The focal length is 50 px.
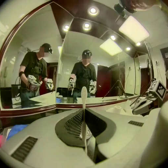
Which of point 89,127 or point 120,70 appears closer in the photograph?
point 89,127

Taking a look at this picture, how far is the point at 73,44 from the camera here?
1.21m

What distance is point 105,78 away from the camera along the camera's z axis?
2.04 metres

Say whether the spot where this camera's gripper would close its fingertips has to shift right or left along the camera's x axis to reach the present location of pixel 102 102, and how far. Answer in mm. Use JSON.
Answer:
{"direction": "right", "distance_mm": 162}

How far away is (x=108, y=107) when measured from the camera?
441mm

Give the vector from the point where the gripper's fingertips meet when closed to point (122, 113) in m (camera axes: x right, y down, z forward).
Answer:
(0.414, 0.276, 0.297)

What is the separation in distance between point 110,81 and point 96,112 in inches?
93.28

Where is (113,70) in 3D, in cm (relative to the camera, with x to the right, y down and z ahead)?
(136.4, -63.1, 200.2)

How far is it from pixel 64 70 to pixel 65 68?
0.08 metres

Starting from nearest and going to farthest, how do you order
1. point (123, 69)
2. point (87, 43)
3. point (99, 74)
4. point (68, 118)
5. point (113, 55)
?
point (68, 118) → point (113, 55) → point (87, 43) → point (123, 69) → point (99, 74)

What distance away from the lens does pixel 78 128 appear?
73 mm

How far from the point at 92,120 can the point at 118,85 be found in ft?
3.51

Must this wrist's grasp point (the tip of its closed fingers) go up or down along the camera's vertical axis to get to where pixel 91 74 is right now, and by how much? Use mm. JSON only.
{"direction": "up", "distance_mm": 255}

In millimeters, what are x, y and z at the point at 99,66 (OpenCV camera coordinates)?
(645, -728, 1973)

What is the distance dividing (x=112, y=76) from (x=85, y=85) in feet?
5.63

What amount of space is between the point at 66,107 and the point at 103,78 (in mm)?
1976

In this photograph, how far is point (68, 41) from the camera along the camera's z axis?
104.9 cm

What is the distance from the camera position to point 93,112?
0.09m

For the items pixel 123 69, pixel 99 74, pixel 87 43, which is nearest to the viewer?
pixel 87 43

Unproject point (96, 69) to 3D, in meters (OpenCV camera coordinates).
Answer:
(0.510, -0.593, 1.971)

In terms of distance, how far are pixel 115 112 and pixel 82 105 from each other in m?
0.31

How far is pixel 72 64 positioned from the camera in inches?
69.54

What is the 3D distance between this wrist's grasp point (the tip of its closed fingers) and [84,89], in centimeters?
4.2

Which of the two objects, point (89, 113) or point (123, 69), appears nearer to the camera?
point (89, 113)

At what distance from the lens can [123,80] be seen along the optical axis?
4.682 feet

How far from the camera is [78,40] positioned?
3.365ft
